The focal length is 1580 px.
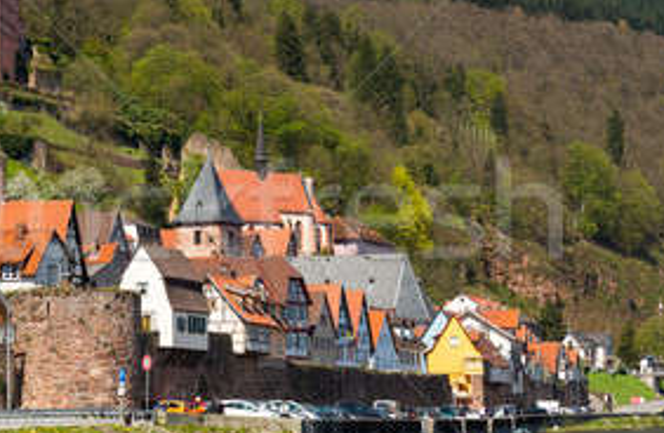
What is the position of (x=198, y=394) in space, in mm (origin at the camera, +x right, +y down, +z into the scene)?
(-6725, 8992, 79445)

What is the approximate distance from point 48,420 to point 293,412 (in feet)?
74.3

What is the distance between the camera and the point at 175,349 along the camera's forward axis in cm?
7632

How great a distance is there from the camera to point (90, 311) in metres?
67.3

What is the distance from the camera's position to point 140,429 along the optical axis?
5698 cm

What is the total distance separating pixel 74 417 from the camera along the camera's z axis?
190 ft

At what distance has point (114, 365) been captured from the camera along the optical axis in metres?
66.9

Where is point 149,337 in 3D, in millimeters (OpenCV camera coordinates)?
(-8418, 5601, 72383)

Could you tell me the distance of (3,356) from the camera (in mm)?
64861

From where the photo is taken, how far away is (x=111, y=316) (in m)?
67.3

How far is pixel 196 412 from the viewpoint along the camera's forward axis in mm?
70031

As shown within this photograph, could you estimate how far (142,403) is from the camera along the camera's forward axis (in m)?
70.3

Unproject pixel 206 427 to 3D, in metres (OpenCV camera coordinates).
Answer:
(-5.15, 8.62, 64.26)
